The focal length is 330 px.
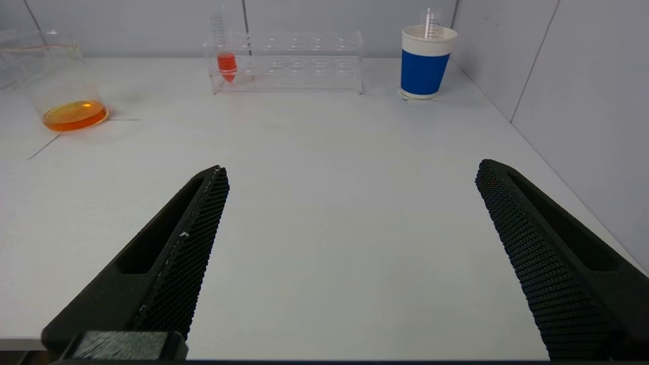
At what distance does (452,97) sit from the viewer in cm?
51.1

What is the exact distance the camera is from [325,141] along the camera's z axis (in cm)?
40.6

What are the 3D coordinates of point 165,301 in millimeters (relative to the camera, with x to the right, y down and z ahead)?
(-37, 27, 76)

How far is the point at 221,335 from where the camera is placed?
21.5 centimetres

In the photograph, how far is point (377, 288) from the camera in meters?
0.244

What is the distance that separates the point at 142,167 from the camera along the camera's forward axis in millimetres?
364

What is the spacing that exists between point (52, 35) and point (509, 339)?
590 millimetres

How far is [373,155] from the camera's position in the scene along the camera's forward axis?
38.2cm

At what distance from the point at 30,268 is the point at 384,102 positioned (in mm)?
438

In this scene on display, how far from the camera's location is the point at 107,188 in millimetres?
334

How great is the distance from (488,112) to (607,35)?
18.1cm

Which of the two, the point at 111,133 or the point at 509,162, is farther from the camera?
the point at 111,133

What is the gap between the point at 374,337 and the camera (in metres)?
0.215

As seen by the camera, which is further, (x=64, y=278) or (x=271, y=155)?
(x=271, y=155)

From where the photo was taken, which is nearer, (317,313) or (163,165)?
(317,313)

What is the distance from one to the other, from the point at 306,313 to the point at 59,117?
0.408 meters

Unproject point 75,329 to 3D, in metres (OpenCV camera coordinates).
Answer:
(-0.049, 0.028, 0.064)

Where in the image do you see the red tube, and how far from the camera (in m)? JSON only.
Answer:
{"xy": [226, 63], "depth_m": 0.503}
